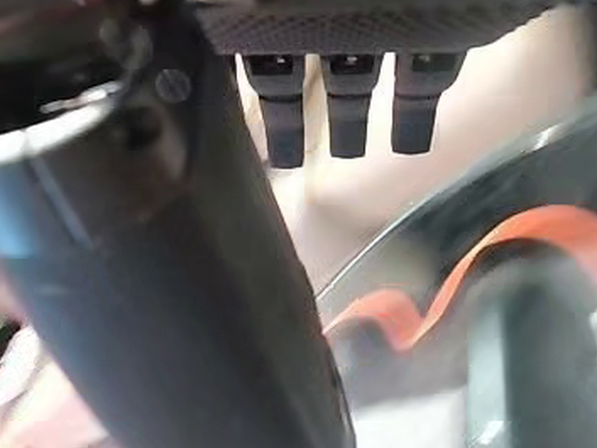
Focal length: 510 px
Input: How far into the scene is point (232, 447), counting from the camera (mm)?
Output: 86 mm
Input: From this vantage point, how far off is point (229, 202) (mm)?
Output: 63 mm
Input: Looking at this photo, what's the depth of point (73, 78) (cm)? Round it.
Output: 6 cm
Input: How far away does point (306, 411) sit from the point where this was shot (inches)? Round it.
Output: 4 in
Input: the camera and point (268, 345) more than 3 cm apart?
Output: Yep
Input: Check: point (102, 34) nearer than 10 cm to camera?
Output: Yep
